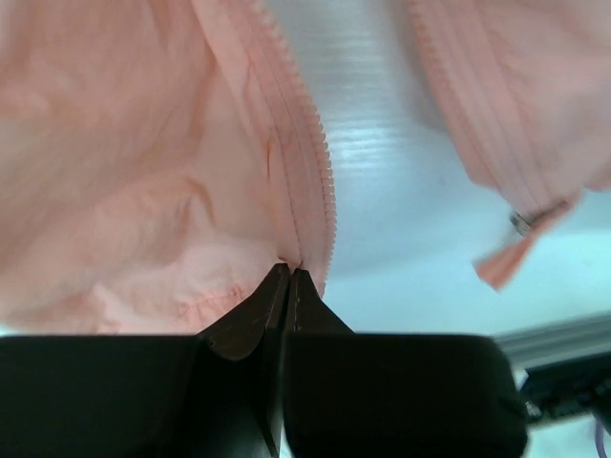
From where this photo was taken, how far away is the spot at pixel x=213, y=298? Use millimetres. 166 mm
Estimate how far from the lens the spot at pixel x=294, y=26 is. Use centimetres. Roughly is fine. 13 cm
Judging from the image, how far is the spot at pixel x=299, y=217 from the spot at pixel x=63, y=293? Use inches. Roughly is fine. 4 in
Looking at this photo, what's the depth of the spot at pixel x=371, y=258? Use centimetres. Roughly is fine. 20 cm
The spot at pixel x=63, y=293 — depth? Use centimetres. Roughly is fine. 15 cm
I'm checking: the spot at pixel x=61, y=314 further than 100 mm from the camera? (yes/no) yes
